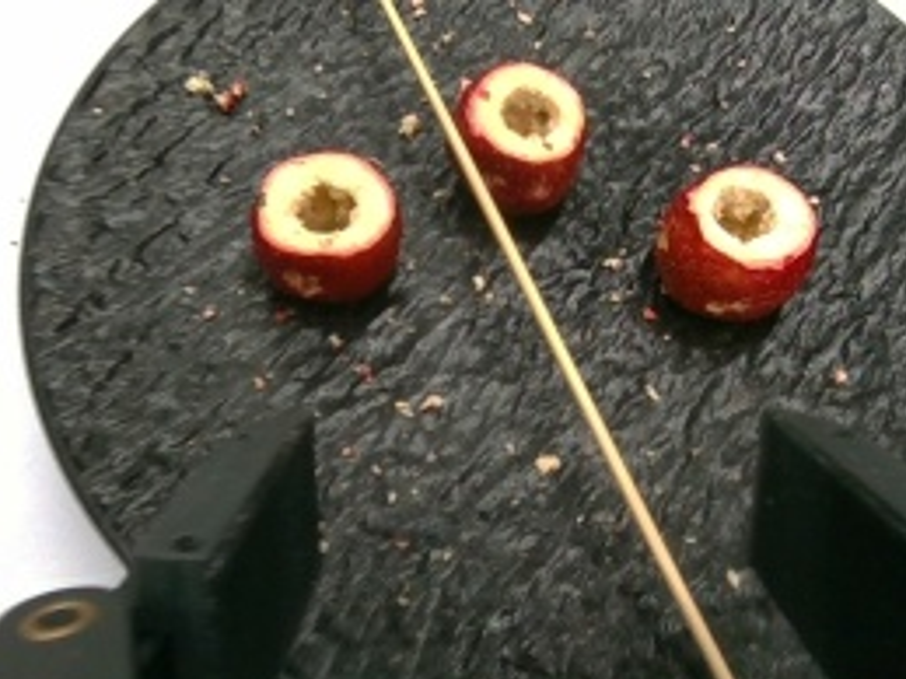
Q: Not the pixel distance, the real one: how far is the plate at (498, 638) from the fruit at (327, 211)?
A: 8.9 centimeters
Q: To pick up the fruit at (327, 211), how wide is it across?
A: 2.8 centimeters
Q: Can you see whether the fruit at (327, 211) or the plate is farther from the camera?
A: the fruit
